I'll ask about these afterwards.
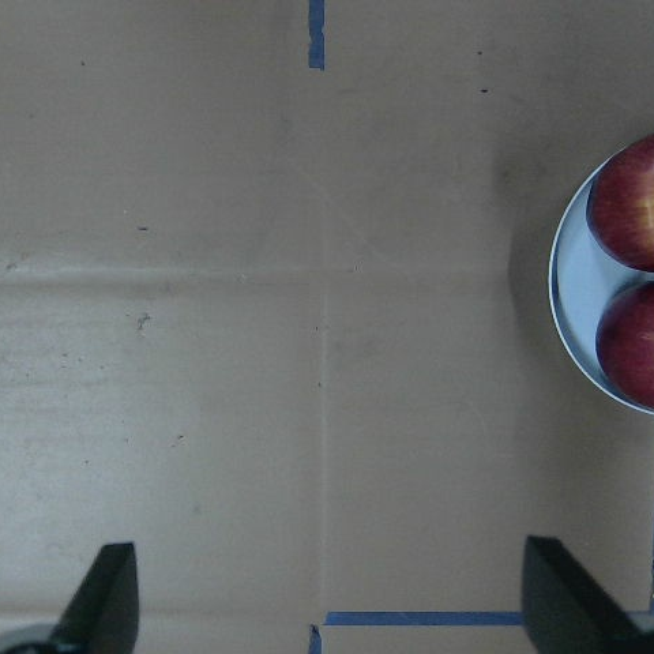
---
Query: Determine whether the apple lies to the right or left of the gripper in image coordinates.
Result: right
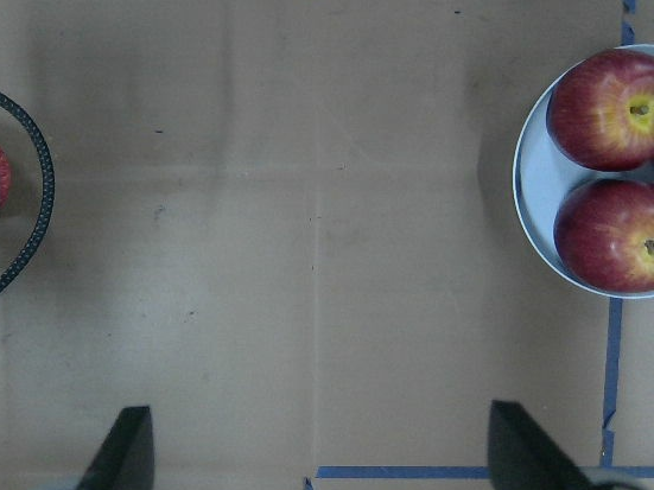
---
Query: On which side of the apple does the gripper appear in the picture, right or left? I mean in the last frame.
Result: left
